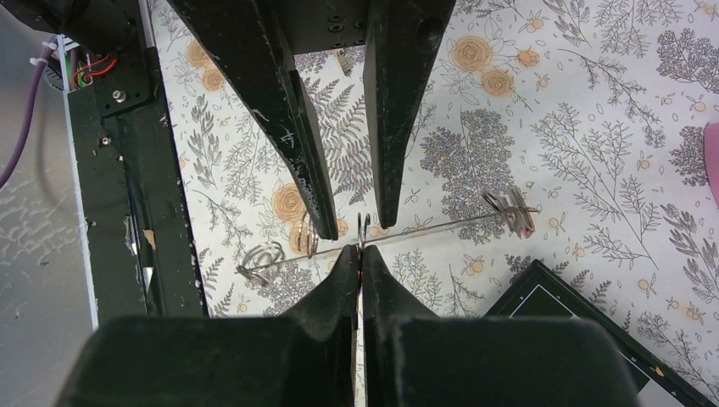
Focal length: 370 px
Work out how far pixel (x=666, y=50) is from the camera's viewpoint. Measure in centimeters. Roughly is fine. 34 cm
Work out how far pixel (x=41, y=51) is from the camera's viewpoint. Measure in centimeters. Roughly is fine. 46 cm
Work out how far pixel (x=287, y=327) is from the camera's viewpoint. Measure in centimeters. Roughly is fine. 3 cm
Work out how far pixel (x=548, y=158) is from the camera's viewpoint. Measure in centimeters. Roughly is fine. 34 cm
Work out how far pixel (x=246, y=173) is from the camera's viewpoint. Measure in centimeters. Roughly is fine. 39 cm
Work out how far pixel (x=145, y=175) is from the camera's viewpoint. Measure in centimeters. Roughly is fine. 41 cm
